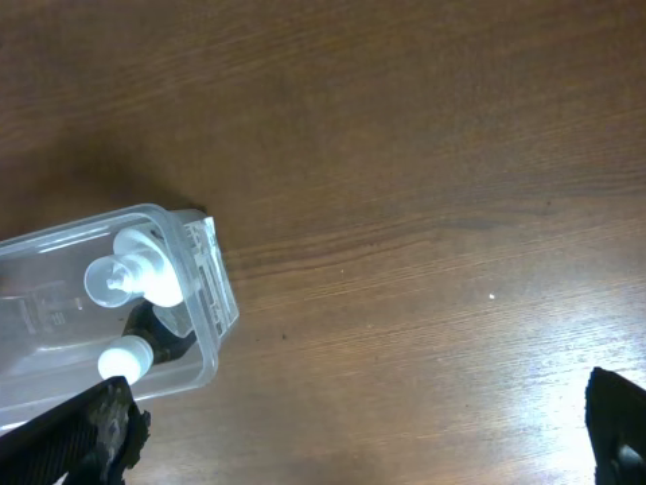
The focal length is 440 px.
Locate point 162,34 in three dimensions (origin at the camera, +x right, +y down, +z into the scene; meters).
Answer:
(-0.135, -0.176, 0.373)

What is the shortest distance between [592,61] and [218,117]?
1.012 ft

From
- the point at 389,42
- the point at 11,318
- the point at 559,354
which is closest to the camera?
the point at 389,42

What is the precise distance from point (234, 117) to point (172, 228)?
0.419 ft

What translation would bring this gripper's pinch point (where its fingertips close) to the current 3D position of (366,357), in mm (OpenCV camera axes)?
(36, 70, 301)

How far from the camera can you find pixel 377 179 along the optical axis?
0.369 meters

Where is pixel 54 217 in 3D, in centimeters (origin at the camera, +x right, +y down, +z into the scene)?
(-24.7, -2.3, 41.1)

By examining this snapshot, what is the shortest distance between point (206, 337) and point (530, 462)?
319mm

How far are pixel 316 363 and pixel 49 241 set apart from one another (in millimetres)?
235

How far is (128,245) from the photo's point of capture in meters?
0.298

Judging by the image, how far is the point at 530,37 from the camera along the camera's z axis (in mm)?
336

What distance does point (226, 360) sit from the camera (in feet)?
1.356

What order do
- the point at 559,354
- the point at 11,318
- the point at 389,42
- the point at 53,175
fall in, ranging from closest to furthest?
the point at 389,42 → the point at 559,354 → the point at 53,175 → the point at 11,318

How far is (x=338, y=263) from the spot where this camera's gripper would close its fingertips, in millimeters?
291

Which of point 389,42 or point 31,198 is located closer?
point 389,42

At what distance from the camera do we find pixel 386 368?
0.395m

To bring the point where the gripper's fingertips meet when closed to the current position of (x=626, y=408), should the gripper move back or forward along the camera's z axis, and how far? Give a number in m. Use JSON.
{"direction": "back", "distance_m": 0.017}

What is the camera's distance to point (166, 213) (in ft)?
0.977

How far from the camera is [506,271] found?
36.8 cm

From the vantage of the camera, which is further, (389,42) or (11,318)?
(11,318)

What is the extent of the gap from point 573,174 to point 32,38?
47.6 cm

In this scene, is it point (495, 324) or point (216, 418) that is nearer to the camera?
point (495, 324)

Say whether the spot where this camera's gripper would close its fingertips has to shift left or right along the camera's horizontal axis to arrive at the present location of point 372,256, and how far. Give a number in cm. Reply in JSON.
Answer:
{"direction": "right", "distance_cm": 3.9}

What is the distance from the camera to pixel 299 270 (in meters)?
0.390

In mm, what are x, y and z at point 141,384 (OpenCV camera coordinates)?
(-131, 103, 323)

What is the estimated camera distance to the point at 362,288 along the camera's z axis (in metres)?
0.386

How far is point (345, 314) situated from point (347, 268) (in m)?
0.042
